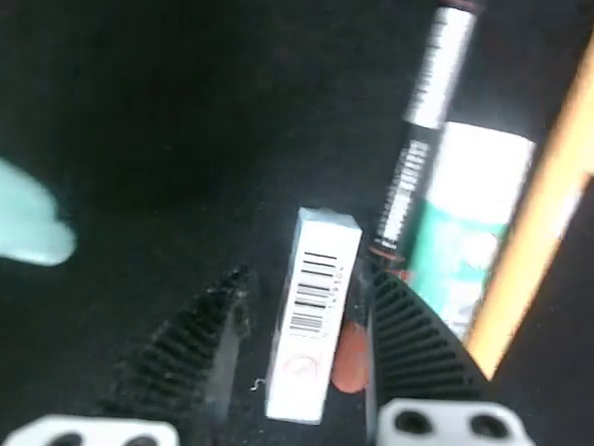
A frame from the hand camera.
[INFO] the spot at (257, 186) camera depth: 12.7 cm
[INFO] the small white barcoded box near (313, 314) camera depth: 12.3 cm
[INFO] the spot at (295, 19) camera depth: 11.5 cm
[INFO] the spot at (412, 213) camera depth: 12.3 cm
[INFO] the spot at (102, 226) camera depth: 13.0 cm
